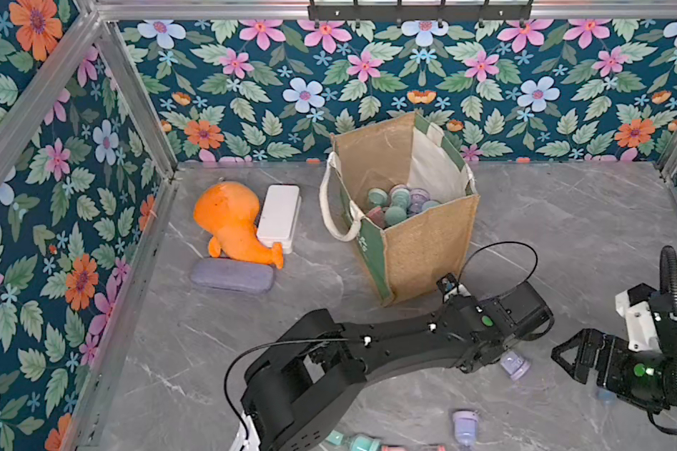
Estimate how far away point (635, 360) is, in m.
0.62
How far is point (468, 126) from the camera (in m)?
1.18
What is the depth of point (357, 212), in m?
0.85
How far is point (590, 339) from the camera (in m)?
0.65
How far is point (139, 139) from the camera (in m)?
1.16
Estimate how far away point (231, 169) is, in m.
1.24
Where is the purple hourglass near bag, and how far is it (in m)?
(419, 195), 1.069 m
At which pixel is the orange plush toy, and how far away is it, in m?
(227, 211), 1.041 m
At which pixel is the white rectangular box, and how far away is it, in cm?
(279, 209), 108.9 cm
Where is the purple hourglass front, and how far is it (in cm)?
(465, 422), 84.0 cm
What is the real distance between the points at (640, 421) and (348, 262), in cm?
58.8
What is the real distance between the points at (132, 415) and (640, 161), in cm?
119.4
